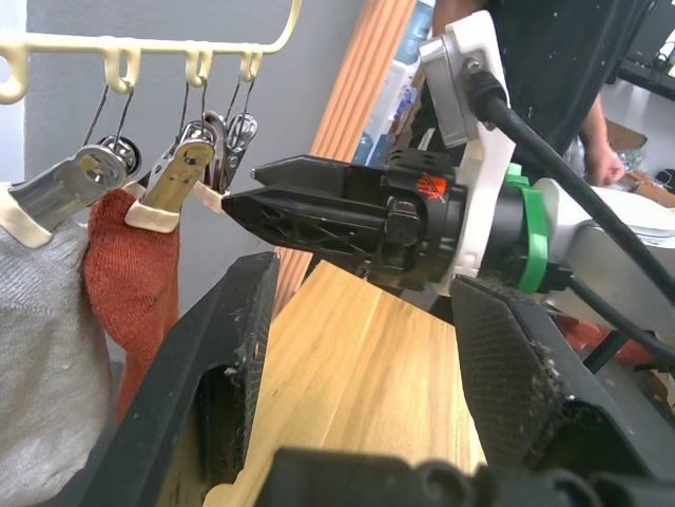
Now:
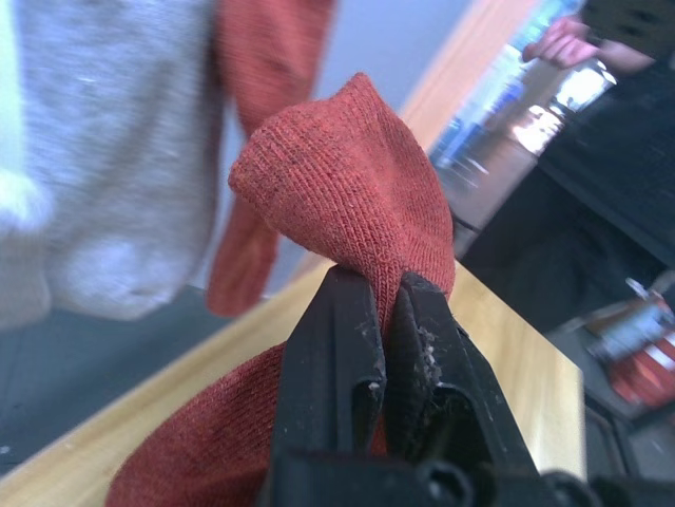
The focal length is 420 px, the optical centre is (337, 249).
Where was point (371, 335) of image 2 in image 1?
on the gripper
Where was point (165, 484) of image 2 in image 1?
out of view
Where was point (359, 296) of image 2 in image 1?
on the gripper
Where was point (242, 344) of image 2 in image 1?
hidden
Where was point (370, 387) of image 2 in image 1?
on the gripper
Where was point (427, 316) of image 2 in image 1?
on the gripper
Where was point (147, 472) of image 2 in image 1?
out of view
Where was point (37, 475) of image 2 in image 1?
out of view
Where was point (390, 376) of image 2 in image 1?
on the gripper
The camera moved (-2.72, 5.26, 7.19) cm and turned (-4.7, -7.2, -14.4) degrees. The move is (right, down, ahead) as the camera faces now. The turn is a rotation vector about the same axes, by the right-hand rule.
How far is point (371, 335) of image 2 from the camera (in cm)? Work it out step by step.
Match in image 1: it moves with the camera, so can't triangulate
Depth ≈ 6.6 cm
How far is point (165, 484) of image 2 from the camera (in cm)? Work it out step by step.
Match in image 1: out of view, so can't triangulate
Depth ≈ 8.3 cm
